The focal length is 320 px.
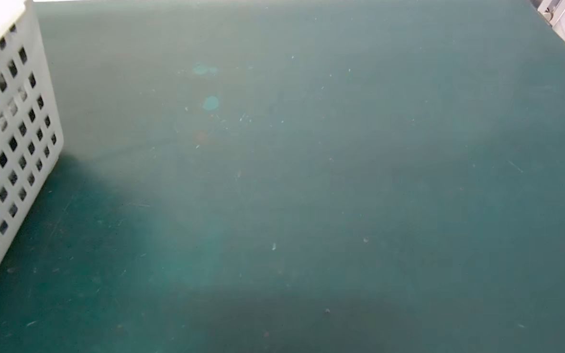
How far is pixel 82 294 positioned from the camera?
0.154 m

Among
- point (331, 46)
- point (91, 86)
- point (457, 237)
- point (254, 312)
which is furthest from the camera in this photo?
point (331, 46)

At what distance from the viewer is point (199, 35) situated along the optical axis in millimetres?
333

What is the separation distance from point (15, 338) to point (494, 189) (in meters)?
0.294

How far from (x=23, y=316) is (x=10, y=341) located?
1.3 cm

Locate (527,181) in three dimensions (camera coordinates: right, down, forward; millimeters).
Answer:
(155, 5, 243)

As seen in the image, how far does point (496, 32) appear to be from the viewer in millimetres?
374

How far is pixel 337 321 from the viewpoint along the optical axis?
0.543 ft

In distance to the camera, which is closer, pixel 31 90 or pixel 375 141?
pixel 31 90

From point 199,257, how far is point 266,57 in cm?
20.0

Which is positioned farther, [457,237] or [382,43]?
[382,43]

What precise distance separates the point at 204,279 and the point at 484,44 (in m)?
0.337

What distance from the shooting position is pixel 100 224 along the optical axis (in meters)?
0.183

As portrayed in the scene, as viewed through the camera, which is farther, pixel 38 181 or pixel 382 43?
pixel 382 43

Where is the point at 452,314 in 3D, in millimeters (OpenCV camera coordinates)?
(84, 67, 177)

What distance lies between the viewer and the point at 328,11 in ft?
1.248

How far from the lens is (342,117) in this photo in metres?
0.265

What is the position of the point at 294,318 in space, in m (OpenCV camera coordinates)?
(0.005, 0.069, 0.163)

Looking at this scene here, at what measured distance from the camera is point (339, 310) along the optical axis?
0.556 feet

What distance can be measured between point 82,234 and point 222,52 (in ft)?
0.678

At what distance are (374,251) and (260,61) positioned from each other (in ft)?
0.633

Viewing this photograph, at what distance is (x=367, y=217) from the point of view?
0.208 meters

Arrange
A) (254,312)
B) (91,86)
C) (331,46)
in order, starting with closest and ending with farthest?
(254,312)
(91,86)
(331,46)
